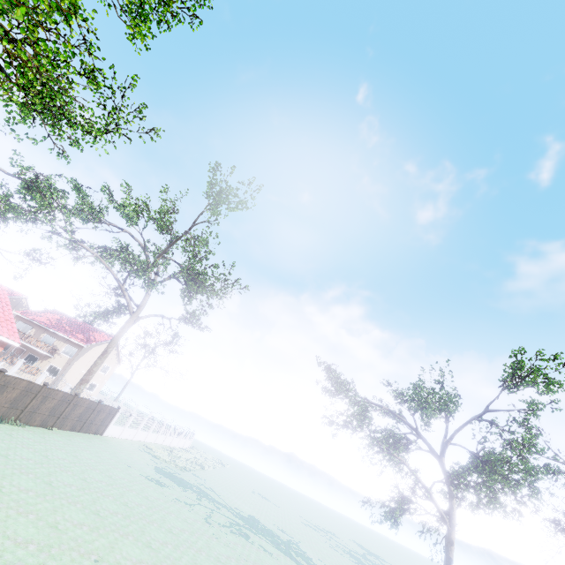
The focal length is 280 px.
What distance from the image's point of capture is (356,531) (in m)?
51.5

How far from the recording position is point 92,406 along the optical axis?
23.1 meters

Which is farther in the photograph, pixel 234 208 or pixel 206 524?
pixel 234 208

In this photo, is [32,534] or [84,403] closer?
[32,534]

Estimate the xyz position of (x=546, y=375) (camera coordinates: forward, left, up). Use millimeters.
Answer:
(14281, -13322, -4708)

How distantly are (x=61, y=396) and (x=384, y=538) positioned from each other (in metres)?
78.0

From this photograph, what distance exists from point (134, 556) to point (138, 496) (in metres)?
6.60

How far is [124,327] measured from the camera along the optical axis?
3628 centimetres

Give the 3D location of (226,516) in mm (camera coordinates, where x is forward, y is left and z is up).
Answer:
(19859, 3941, -16415)

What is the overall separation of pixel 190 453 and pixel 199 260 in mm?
31034

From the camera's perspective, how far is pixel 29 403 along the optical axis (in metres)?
17.6

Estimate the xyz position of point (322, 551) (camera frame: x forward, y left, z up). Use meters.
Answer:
(24.66, -3.51, -23.46)

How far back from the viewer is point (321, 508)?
60344mm

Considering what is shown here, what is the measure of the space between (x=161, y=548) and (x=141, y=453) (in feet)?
62.1

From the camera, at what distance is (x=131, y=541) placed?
34.8 ft

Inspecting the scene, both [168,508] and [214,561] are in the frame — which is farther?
[168,508]

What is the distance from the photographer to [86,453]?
18.3 m

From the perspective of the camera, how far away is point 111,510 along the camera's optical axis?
12273 mm

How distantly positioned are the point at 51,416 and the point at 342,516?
7046cm

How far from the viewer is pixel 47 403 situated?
1888 cm

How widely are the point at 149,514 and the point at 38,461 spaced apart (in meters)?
5.91

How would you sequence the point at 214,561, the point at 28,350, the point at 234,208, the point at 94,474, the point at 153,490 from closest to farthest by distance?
the point at 214,561
the point at 94,474
the point at 153,490
the point at 234,208
the point at 28,350

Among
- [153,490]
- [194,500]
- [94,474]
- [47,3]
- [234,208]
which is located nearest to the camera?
[47,3]
